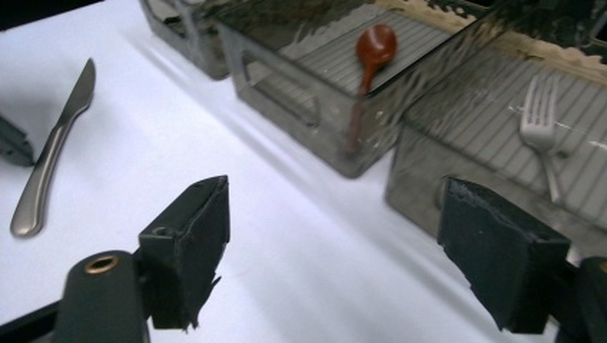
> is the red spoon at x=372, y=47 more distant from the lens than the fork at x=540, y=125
yes
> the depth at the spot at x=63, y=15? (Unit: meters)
It's 0.434 m away.
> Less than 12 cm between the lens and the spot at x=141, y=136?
no
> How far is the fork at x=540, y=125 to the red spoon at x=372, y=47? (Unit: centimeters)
Around 16.2 cm.
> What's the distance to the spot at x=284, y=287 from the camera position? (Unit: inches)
That's 7.2 in.
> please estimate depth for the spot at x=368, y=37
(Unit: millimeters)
About 317 mm.
